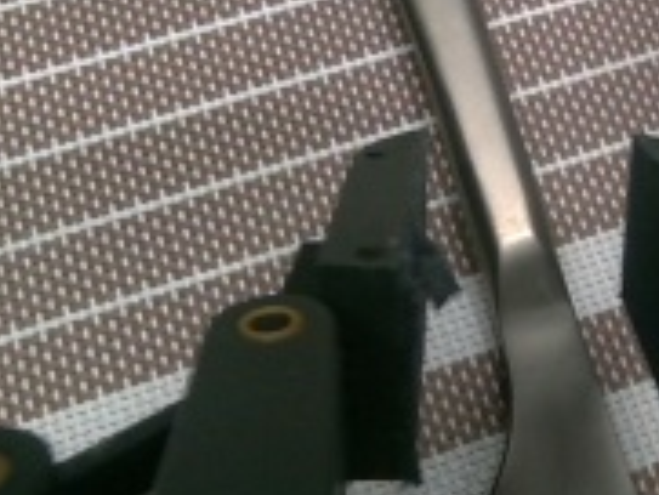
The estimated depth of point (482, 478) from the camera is 113 mm.
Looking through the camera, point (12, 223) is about 127 mm away.
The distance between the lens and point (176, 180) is 125 mm.
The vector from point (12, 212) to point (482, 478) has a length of 80 mm.
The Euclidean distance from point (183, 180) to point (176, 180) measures 1 mm.
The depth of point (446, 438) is 114 mm.
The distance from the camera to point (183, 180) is 125 mm.
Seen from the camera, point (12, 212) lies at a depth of 127 mm.
